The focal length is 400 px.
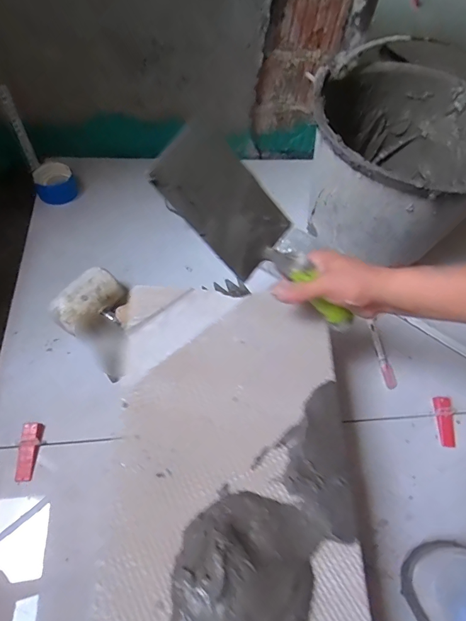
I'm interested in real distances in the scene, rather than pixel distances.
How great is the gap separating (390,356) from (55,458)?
535 millimetres

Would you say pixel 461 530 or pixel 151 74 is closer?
pixel 461 530

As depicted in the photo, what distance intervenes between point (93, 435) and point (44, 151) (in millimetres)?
598

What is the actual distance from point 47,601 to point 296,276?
46.9 centimetres

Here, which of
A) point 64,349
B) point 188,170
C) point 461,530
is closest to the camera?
point 188,170

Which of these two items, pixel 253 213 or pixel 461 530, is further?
pixel 461 530

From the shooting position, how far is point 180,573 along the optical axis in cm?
34.0

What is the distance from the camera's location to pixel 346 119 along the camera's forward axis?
741 millimetres

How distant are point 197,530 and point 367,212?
48.7 centimetres

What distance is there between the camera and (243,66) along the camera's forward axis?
28.55 inches

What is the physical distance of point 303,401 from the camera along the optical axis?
457 mm

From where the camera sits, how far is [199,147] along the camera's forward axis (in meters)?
0.42

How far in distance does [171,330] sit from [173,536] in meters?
0.22

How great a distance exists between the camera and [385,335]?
67.5 cm

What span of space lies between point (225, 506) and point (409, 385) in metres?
0.42

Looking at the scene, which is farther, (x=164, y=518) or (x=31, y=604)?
(x=31, y=604)

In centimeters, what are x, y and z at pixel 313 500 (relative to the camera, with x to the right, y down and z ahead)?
(7.9, 18.6, 39.3)

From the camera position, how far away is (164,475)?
40.1 centimetres

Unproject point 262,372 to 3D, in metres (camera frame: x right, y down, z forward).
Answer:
(0.034, 0.073, 0.472)

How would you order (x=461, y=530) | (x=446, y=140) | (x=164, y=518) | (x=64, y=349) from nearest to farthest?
(x=164, y=518), (x=461, y=530), (x=64, y=349), (x=446, y=140)

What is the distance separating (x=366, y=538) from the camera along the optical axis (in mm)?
512

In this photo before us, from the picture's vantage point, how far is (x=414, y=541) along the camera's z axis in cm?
51.2

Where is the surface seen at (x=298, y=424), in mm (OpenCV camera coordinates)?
(72, 125, 439)
